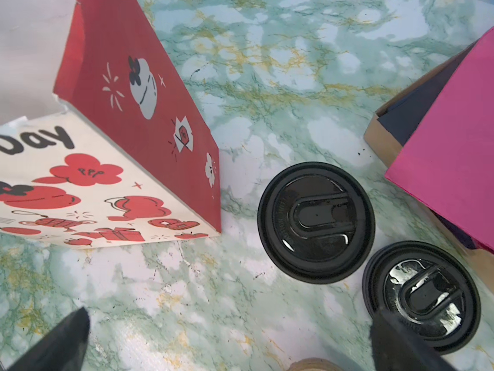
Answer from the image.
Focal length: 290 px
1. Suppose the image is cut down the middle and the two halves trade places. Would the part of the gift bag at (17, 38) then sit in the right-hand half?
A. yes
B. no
A
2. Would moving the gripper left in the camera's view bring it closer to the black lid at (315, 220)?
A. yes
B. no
B
